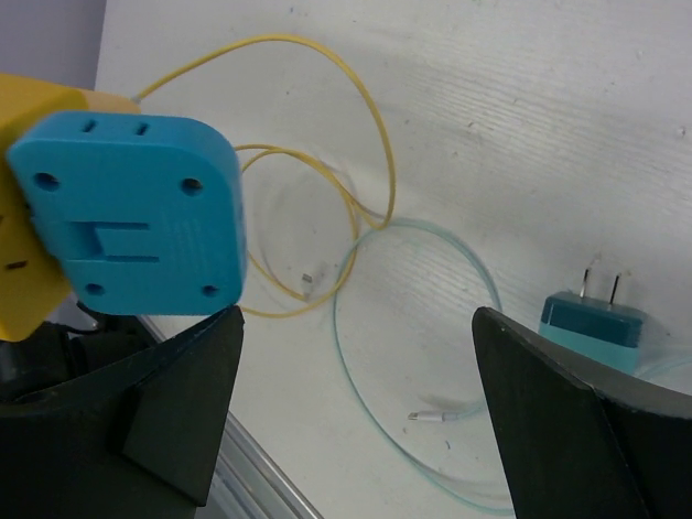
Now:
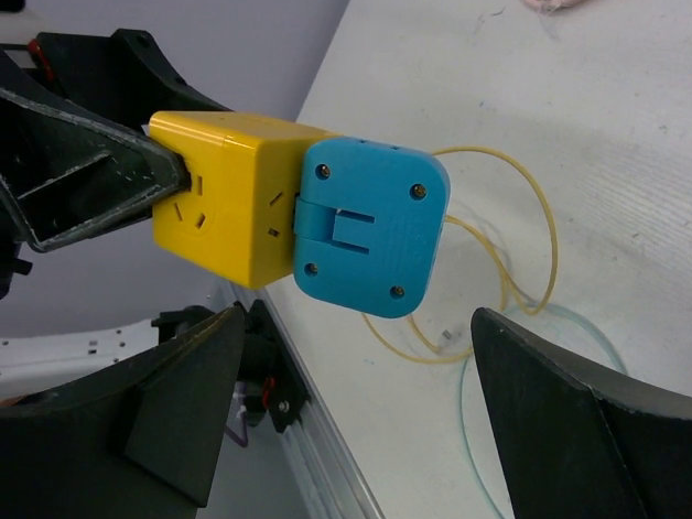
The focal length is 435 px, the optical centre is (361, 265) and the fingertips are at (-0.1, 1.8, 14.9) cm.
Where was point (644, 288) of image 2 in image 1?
[487, 179]
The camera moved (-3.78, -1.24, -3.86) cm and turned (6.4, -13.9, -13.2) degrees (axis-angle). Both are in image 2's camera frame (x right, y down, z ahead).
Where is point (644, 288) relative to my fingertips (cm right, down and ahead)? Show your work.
In image 1: (487, 179)
Lens distortion: small, but the parallax is too slight for a reliable depth
Depth ≈ 26.1 cm
Right of the camera ≈ 17.2 cm
Down from the camera ≈ 1.4 cm
Offset = (right, down, depth) - fingertips = (17.2, 1.4, 26.1) - (-0.1, 1.8, 14.9) = (17.3, -0.4, 11.2) cm
Between the fingers? no
